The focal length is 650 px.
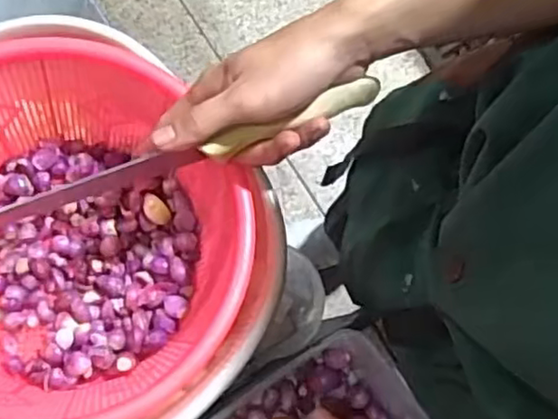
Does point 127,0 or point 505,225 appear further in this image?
point 127,0

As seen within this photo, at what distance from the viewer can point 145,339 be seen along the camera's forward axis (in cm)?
48.3

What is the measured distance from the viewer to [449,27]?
391 mm

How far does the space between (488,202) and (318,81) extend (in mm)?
115

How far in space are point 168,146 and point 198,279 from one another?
15.0cm

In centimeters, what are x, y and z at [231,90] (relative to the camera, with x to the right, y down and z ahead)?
(-2.8, -6.9, 37.6)

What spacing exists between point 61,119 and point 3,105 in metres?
0.076

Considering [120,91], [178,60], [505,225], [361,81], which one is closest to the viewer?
[505,225]

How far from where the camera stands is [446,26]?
389mm

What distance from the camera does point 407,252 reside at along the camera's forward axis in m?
0.449

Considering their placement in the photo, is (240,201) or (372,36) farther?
(240,201)

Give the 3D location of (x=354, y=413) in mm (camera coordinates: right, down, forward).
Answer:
(58, 157, 510)

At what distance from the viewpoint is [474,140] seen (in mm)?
369

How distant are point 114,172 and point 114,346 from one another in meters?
0.163

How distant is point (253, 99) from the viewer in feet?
1.223

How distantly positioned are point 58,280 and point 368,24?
1.003 ft

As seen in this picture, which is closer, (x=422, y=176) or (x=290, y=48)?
(x=290, y=48)

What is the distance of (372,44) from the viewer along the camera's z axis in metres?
0.384

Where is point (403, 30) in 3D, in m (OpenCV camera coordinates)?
(0.071, -0.103, 0.385)

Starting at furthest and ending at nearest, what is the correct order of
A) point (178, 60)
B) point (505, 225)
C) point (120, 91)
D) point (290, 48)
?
point (178, 60)
point (120, 91)
point (290, 48)
point (505, 225)

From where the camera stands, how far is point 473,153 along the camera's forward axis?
36.8 centimetres

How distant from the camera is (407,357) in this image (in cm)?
44.8

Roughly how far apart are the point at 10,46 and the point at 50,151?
11.4 cm
